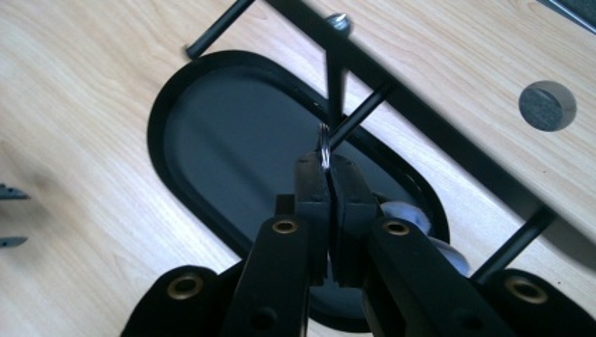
Quick one: depth of the spot at pixel (97, 16) in inches? Just the number.
=> 13.6
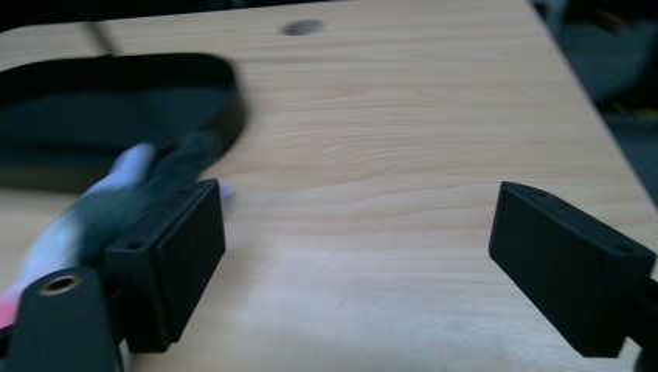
Quick one: depth of the spot at pixel (388, 270) in inches? Just the number.
=> 6.4
